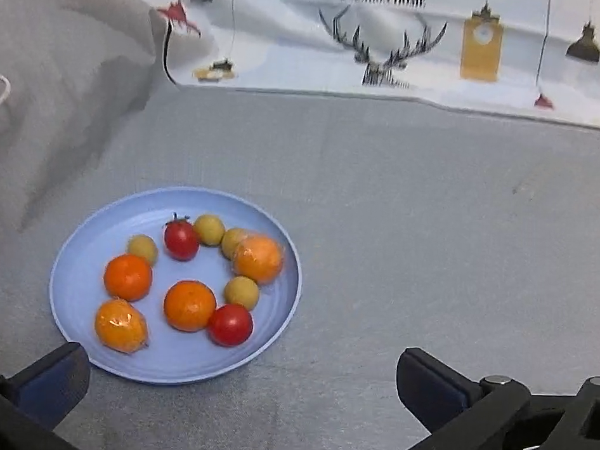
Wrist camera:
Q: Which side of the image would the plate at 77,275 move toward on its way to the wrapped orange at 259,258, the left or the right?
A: right
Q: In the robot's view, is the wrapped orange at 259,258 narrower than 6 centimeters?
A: yes
